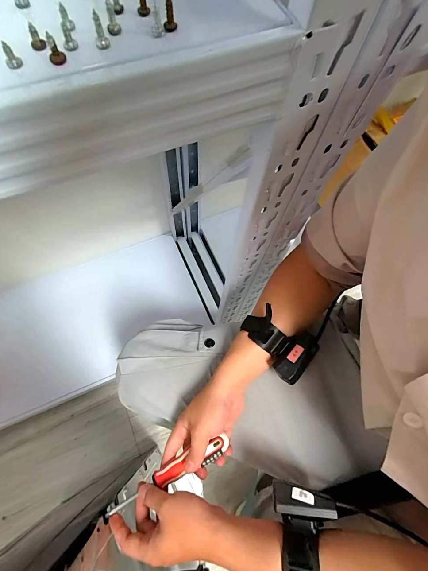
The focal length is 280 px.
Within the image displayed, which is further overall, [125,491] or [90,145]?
[125,491]

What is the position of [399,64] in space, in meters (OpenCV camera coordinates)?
(0.131, -0.156, 0.201)

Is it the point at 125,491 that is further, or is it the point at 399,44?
the point at 125,491

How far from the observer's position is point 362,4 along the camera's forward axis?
0.502ft

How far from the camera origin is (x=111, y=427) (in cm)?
90.0

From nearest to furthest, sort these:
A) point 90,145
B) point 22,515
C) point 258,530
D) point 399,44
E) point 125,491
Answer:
point 90,145 → point 399,44 → point 258,530 → point 125,491 → point 22,515

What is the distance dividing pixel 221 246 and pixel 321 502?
877 millimetres

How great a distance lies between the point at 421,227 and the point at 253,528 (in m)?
0.349

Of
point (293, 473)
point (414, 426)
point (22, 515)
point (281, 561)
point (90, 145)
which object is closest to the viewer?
point (90, 145)

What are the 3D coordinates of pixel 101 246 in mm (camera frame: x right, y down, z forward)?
(-395, -138, 971)

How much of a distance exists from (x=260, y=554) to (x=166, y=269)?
2.811 feet

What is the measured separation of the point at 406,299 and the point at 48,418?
1.066m

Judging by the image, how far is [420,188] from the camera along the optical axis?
21.0cm

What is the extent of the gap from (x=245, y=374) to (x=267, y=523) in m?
0.165

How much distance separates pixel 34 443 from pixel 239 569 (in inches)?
34.22

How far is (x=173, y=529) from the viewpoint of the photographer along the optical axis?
0.310m

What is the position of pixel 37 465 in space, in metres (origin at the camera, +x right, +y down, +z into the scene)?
(-0.552, 0.563, 0.856)

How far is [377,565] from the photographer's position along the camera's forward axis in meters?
0.263

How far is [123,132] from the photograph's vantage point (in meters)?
0.159

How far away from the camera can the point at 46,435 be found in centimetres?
88.9

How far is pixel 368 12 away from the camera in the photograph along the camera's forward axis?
159mm

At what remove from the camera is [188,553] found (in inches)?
11.90

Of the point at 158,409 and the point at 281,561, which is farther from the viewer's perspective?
the point at 158,409
